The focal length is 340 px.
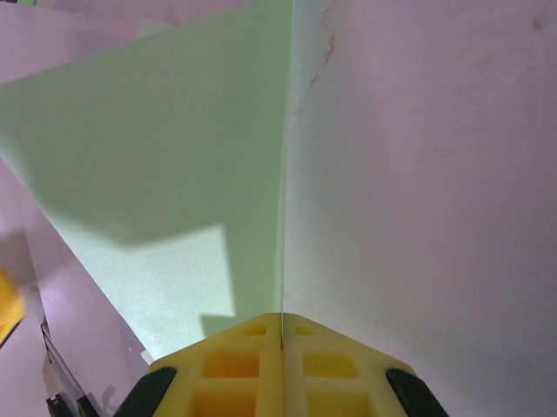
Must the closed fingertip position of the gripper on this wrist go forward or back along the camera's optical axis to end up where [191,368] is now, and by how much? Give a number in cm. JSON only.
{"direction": "back", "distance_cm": 3.0}

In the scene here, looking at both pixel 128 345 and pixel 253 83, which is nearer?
pixel 253 83

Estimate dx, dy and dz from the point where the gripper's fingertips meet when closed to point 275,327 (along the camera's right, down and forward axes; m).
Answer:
(-0.002, -0.005, -0.012)

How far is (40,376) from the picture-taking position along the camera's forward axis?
61.1 centimetres

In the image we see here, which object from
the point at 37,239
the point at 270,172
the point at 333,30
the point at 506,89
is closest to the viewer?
the point at 506,89

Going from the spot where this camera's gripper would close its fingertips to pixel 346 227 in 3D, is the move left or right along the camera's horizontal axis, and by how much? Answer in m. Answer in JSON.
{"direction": "right", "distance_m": 0.018}

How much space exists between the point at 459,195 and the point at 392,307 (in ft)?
0.12

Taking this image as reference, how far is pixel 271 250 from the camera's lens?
0.389 ft

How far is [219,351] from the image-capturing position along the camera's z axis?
0.07 meters

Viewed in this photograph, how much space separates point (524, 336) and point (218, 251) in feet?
0.32

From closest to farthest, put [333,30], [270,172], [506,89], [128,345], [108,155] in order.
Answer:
[506,89] → [333,30] → [270,172] → [108,155] → [128,345]

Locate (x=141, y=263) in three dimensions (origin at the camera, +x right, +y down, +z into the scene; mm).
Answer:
(-62, 25, 156)

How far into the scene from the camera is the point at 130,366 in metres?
0.28

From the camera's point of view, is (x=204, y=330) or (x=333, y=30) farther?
(x=204, y=330)

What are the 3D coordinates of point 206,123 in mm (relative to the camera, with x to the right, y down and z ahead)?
(-24, -29, 118)

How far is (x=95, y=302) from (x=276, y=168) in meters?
0.28

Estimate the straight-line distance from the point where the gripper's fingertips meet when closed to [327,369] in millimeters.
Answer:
23

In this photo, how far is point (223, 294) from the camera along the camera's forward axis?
0.453 ft

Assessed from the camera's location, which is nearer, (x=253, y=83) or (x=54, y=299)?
(x=253, y=83)

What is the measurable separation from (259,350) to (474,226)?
0.05m

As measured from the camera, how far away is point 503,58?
0.06m

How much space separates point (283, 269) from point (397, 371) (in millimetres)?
57

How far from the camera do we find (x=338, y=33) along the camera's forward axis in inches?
3.35

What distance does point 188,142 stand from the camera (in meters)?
0.12

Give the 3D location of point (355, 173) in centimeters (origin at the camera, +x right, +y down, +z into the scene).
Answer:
(2.1, -0.9, 9.1)

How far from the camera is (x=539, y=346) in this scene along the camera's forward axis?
6.9cm

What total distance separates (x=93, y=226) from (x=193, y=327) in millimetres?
67
